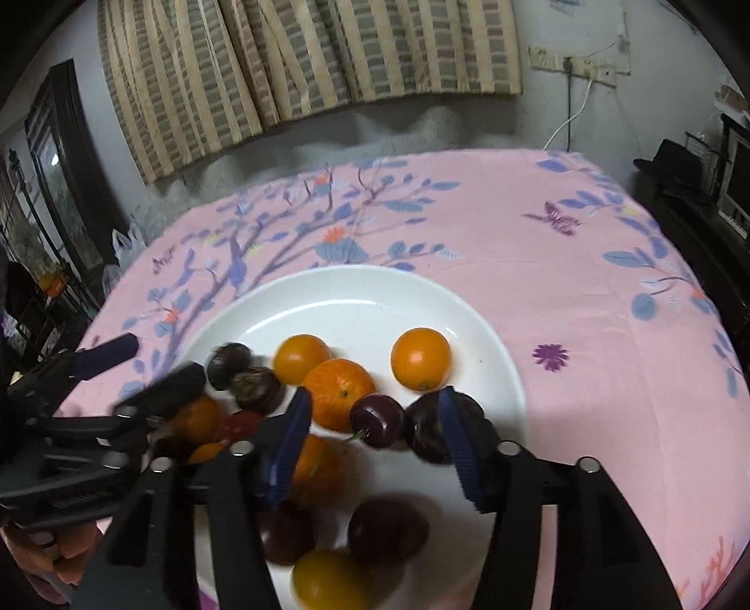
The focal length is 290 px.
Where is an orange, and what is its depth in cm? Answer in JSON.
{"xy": [340, 392], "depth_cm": 15.1}
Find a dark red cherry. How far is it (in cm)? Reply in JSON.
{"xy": [378, 420], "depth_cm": 12.9}
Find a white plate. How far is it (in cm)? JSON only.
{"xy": [356, 291], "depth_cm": 22.9}
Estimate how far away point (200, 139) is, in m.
0.762
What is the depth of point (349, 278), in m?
0.231
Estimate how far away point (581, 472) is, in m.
0.059
